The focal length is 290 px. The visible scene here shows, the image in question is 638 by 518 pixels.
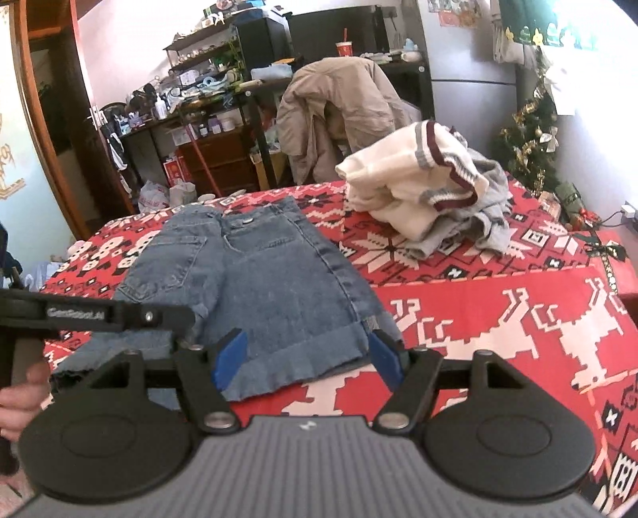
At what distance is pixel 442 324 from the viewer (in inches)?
9.12

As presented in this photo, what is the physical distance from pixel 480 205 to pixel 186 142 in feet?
6.309

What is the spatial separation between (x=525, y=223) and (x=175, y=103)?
203.3 centimetres

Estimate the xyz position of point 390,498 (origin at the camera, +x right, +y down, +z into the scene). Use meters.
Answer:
(0.013, 0.036, 0.033)

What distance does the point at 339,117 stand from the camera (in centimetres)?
103.2

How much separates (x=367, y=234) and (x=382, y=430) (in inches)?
13.21

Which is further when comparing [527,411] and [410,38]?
[410,38]

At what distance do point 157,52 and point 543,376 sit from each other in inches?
106.40

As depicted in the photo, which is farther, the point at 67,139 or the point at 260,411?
the point at 67,139

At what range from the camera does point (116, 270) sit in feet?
1.447

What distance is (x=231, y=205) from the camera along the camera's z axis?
55.9cm

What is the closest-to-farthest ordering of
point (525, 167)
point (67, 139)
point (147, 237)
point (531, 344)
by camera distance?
point (531, 344)
point (147, 237)
point (525, 167)
point (67, 139)

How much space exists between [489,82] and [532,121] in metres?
0.344

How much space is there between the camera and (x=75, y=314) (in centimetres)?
11.7

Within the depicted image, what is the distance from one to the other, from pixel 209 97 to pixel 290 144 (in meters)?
0.864

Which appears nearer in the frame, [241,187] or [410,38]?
[410,38]

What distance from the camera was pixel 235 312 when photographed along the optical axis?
0.286m

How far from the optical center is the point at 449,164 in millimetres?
246

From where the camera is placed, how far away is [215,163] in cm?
180.2

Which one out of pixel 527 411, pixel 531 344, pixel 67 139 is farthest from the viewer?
pixel 67 139

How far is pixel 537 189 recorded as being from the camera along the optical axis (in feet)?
3.473

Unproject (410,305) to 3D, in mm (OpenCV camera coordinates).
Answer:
(96, 40, 259)

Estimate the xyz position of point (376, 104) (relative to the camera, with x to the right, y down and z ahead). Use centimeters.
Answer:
(23.9, -53.5, 88.7)
